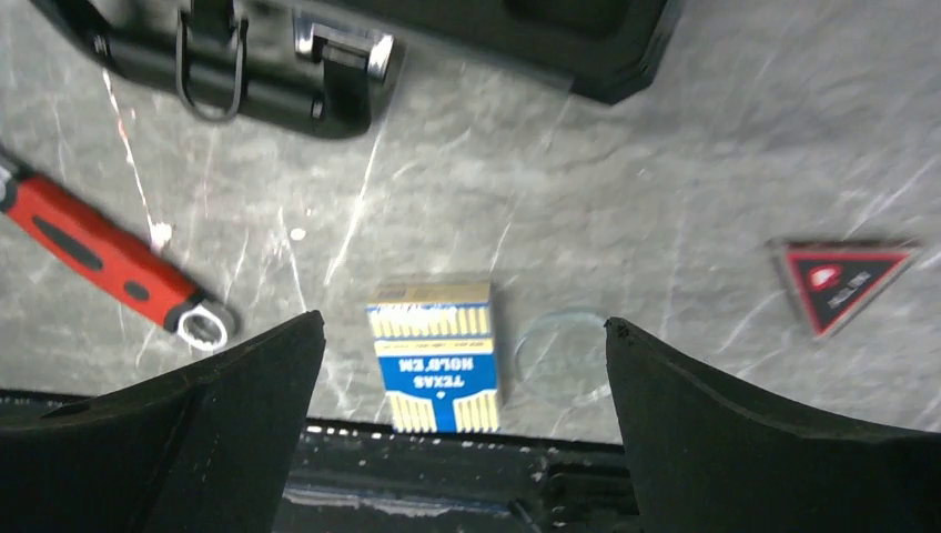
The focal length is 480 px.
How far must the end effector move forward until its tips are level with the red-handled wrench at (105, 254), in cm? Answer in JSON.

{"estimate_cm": 8.7}

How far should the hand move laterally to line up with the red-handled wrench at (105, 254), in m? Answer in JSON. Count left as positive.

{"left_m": 0.196}

